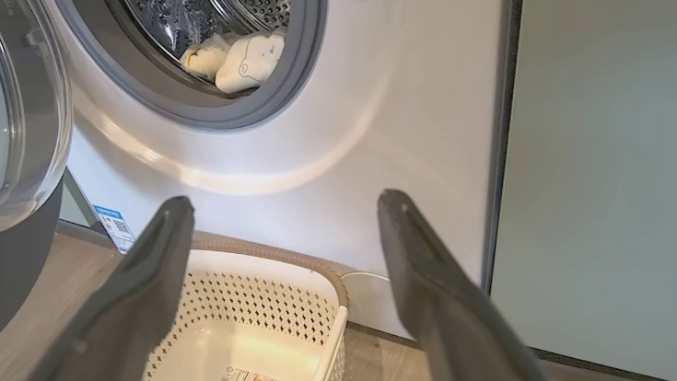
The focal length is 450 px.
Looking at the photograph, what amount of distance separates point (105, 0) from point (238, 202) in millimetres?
292

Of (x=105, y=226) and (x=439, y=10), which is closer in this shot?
(x=439, y=10)

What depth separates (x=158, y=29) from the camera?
21.65 inches

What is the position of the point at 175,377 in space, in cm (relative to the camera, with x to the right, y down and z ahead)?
(-22.3, 25.6, 61.1)

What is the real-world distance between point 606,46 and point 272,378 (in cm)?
52.1

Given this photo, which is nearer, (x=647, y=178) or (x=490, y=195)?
(x=647, y=178)

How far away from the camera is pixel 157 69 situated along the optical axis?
51.6 cm

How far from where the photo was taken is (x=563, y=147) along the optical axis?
0.346 meters

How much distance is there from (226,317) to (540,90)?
52.1 cm

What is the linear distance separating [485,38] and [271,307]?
45.4cm

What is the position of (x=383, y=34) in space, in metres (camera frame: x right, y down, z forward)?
(0.035, -0.122, 0.348)

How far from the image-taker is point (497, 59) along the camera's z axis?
31.8 centimetres

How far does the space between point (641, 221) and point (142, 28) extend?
1.816 feet

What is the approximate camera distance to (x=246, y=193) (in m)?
0.526

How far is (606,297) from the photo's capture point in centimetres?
43.0

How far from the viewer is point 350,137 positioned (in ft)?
1.386

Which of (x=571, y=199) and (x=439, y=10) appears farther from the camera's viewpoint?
(x=571, y=199)

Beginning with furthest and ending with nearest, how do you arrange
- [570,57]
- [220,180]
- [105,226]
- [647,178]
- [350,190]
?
[105,226]
[220,180]
[350,190]
[647,178]
[570,57]

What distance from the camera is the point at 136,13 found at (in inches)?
20.74

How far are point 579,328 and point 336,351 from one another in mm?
235

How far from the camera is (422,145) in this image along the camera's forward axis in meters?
0.388

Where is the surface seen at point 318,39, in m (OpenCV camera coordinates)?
(-0.018, -0.129, 0.374)

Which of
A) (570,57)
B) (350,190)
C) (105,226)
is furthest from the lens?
(105,226)
